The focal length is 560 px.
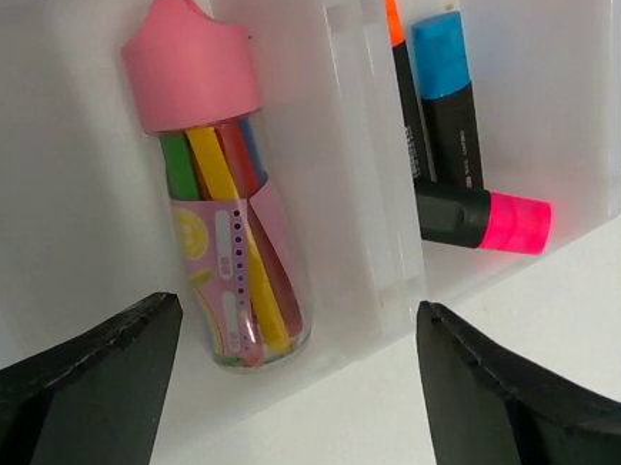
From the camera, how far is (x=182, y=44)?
6.81 inches

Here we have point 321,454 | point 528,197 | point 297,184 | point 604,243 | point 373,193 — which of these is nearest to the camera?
point 373,193

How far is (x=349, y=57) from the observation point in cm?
16.3

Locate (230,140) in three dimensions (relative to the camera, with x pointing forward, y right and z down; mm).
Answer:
(185, -26, -30)

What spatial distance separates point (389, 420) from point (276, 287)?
153 mm

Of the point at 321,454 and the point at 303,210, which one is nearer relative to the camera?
the point at 303,210

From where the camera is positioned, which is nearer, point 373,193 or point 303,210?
point 373,193

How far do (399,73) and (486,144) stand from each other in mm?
70

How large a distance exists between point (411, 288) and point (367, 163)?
4.7 centimetres

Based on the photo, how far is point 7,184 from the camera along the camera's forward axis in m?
0.192

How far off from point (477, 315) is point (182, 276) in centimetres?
18.4

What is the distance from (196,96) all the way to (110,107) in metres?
0.045

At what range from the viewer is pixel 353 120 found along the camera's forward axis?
170 mm

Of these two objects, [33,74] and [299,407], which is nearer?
[33,74]

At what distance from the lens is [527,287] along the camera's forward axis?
1.135 ft

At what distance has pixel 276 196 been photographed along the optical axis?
0.204 m

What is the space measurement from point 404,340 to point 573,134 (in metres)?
0.135

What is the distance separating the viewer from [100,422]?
0.327 feet

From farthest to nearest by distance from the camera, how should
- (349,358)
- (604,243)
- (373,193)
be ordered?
(604,243) > (349,358) > (373,193)

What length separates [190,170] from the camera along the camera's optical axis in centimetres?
18.6

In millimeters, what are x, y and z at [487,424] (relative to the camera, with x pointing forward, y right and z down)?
(84, 27, 29)

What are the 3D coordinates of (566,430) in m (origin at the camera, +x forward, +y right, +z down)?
(0.061, 0.029, 0.022)

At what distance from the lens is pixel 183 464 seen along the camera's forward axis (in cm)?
25.7
